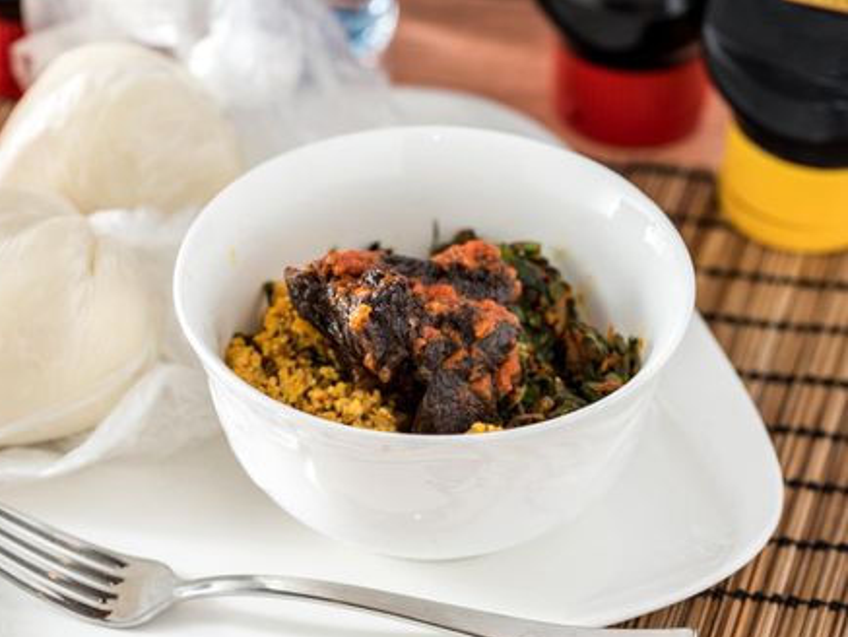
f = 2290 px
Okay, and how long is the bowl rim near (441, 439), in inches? 5.4 inches
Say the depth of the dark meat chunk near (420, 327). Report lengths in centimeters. 61.5 centimeters
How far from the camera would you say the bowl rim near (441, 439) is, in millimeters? 579 millimeters
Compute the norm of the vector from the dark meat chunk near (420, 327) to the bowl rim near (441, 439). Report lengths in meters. 0.046 meters
